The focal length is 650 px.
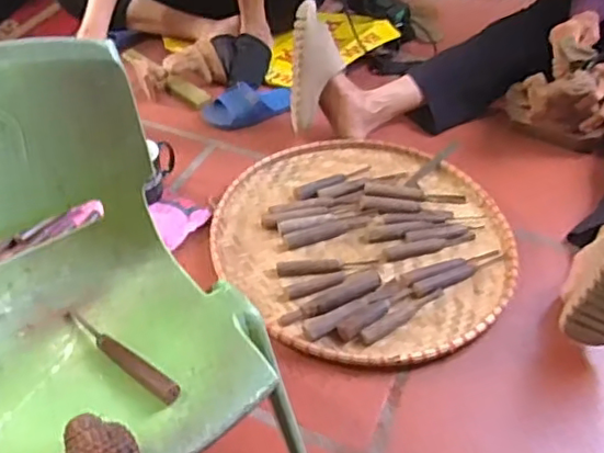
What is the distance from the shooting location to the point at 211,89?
1399 millimetres

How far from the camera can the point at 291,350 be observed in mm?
932

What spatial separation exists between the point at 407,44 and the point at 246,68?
38.4 cm

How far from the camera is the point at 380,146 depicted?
1250 mm

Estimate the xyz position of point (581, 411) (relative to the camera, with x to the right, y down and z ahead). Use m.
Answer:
(0.378, 0.251, 0.883)

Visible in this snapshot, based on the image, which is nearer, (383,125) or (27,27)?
(383,125)

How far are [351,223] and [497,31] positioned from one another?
19.67 inches

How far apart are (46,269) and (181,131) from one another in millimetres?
594

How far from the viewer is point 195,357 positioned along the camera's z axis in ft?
2.09

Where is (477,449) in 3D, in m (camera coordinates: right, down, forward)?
(0.223, 0.284, 0.832)

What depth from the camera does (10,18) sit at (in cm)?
158.8

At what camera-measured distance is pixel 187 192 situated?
1173 millimetres

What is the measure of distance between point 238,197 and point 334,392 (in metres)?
0.40

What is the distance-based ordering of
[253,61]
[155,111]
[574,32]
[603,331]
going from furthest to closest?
[253,61] → [155,111] → [574,32] → [603,331]

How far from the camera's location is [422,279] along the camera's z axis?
3.341 feet

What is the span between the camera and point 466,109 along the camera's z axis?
133.7 centimetres

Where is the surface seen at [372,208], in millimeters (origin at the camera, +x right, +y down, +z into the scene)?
(123, -31, 1141)

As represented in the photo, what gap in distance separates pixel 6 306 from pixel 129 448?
10.34 inches

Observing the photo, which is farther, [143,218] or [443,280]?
[443,280]

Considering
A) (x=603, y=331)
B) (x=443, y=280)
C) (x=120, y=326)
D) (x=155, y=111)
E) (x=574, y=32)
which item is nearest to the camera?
(x=120, y=326)

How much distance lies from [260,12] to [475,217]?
646 mm

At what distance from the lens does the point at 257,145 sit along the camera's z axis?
131.4 cm

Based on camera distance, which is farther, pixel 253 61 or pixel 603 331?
pixel 253 61
